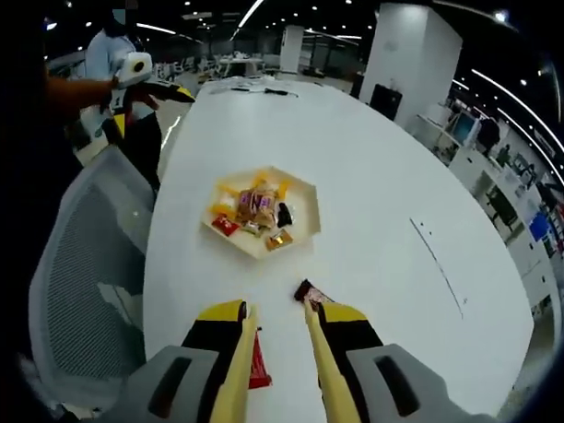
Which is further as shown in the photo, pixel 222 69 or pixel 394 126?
pixel 222 69

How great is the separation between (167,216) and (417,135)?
10.068ft

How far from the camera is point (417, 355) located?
7.66 inches

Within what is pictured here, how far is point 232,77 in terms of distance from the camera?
49.99 inches

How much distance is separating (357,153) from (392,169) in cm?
13.3

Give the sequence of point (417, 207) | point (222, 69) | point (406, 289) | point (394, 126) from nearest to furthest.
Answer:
1. point (406, 289)
2. point (417, 207)
3. point (394, 126)
4. point (222, 69)

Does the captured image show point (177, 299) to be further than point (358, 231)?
No

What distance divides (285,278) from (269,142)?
1.398 ft

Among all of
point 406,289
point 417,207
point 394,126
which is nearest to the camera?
point 406,289

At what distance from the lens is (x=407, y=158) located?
0.665m

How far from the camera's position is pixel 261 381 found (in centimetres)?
16.9

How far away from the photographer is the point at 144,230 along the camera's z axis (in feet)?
1.063

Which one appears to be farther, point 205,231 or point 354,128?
point 354,128

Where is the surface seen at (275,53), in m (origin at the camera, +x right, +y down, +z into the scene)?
(-0.215, -4.761, 4.453)

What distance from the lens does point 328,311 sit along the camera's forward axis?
0.090 m

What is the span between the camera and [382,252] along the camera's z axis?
0.337 metres

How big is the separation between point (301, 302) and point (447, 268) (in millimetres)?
363

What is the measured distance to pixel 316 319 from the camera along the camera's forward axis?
0.087 m

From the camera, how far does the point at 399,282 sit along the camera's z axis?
0.293 metres

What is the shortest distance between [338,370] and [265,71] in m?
6.371

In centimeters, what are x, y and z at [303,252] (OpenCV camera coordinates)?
(3.6, 7.0, 32.1)

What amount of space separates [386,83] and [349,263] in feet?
9.927

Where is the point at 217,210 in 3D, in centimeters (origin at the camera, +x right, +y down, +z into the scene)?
(-11.2, -0.2, 33.0)
